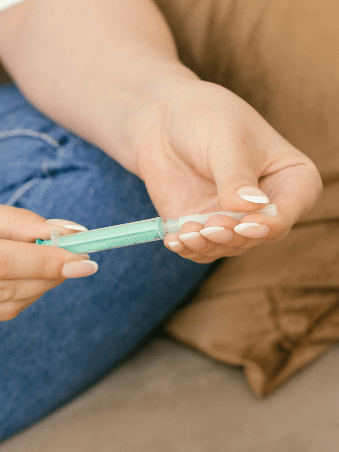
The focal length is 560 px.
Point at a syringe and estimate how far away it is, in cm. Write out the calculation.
Pixel: (134, 231)
Edges: (35, 241), (275, 207)
Size in pixels = √((275 − 35)² + (241 − 207)²) = 242 px
Real size ≈ 12.0 cm
Distance from the camera = focal length × real size ÷ size in pixels = 560 × 12.0 ÷ 242 = 27.8 cm
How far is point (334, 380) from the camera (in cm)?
28.7
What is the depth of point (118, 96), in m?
0.339
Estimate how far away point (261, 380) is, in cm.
29.5
